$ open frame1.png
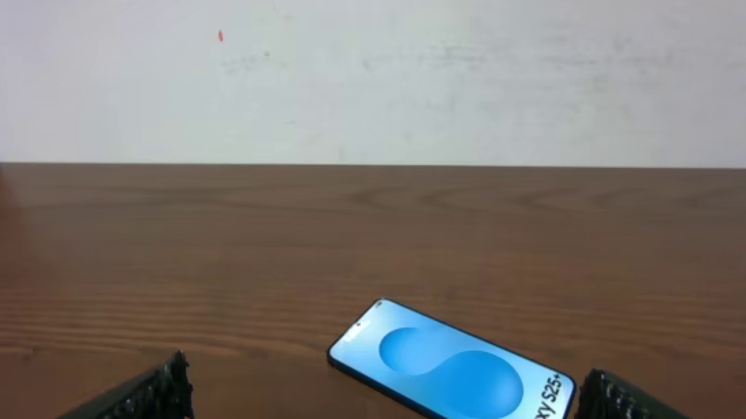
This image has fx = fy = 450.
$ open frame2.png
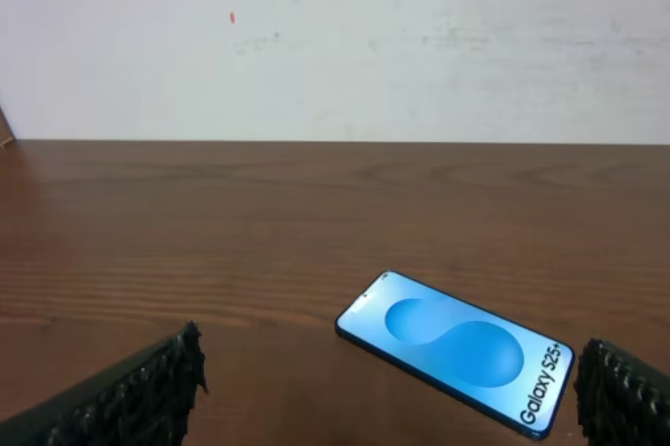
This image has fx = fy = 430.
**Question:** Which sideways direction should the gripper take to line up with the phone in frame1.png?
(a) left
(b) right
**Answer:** b

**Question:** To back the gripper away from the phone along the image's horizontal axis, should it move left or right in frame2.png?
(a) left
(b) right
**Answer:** a

